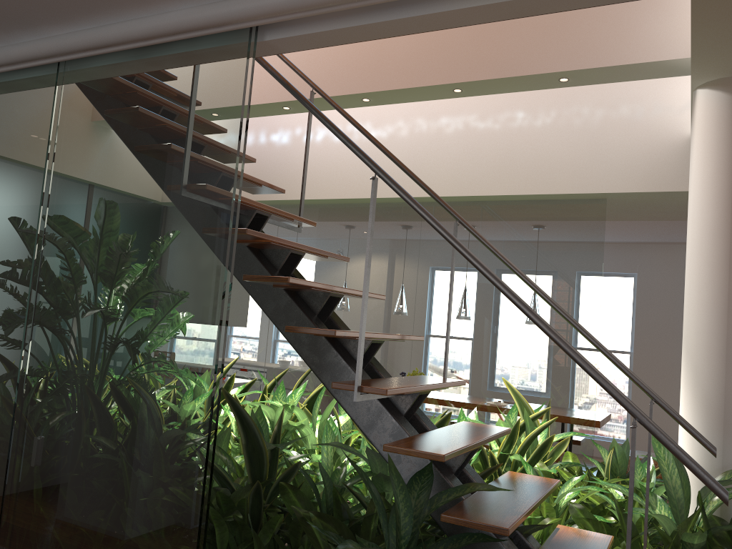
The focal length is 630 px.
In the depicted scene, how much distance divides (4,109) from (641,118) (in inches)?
128

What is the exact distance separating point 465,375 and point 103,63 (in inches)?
110

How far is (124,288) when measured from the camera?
7.05 feet

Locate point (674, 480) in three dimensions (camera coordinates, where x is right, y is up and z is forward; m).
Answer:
(1.25, -0.84, 2.58)

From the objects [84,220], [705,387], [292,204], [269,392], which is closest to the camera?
[84,220]

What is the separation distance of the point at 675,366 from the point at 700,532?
5993 millimetres

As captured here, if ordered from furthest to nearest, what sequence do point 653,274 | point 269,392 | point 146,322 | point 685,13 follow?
1. point 653,274
2. point 269,392
3. point 685,13
4. point 146,322

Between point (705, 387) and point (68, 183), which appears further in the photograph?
point (705, 387)

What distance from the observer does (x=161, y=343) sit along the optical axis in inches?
80.5

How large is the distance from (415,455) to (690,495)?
53.3 inches

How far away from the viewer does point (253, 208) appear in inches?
104

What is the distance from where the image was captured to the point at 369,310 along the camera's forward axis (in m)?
4.49

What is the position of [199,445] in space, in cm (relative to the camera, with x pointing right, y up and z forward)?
(-51, -52, 193)

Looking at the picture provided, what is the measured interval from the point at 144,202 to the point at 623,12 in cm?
239

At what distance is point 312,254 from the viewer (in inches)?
105

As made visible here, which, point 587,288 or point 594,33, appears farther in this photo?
point 587,288

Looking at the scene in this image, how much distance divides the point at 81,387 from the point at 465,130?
2880 millimetres

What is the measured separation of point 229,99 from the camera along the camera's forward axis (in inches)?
80.0

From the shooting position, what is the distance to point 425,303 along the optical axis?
4301 millimetres

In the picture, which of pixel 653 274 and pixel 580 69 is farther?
pixel 653 274

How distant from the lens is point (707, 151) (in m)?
2.77

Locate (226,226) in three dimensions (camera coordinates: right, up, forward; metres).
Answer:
(-0.44, 0.15, 1.98)

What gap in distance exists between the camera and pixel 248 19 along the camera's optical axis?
6.40 feet
